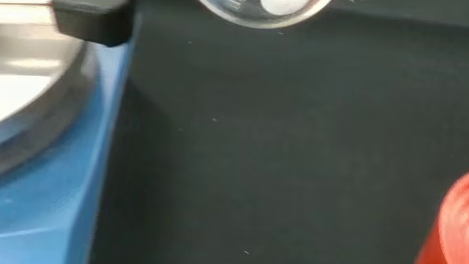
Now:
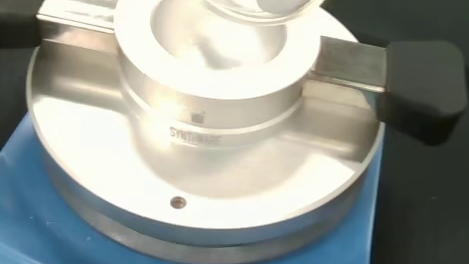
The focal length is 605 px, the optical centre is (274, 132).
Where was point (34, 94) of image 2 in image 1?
out of view
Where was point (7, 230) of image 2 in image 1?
out of view
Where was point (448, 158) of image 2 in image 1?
[231, 80]
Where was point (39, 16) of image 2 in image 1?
out of view
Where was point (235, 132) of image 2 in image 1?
out of view
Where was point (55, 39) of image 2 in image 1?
out of view
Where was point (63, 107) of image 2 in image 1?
out of view
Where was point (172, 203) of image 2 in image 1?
out of view
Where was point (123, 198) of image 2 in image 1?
out of view
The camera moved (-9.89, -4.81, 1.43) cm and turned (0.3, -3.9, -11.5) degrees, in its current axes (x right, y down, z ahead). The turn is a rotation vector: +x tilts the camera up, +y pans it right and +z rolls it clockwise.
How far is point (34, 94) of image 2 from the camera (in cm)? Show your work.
In image 1: out of view, so can't triangulate
Estimated depth ≈ 23.0 cm
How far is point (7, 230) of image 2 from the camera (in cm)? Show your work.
In image 1: out of view, so can't triangulate
Estimated depth ≈ 22.7 cm
